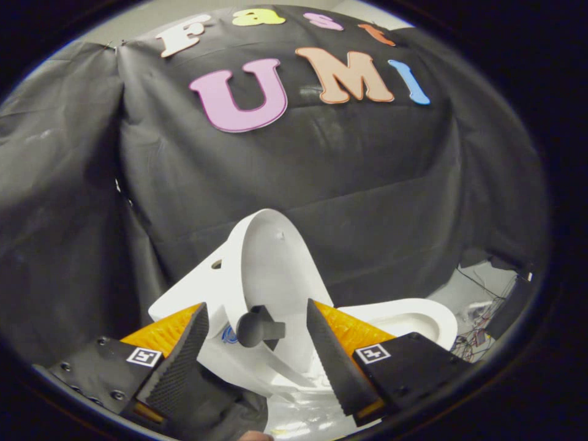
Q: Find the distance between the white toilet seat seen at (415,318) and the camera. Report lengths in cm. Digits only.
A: 42
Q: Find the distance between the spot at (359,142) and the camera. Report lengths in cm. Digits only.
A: 63
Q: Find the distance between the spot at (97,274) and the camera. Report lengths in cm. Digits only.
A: 28
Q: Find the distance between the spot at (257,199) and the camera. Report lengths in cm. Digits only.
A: 63
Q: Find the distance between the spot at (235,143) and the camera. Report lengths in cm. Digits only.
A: 57
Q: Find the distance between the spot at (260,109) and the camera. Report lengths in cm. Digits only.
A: 54
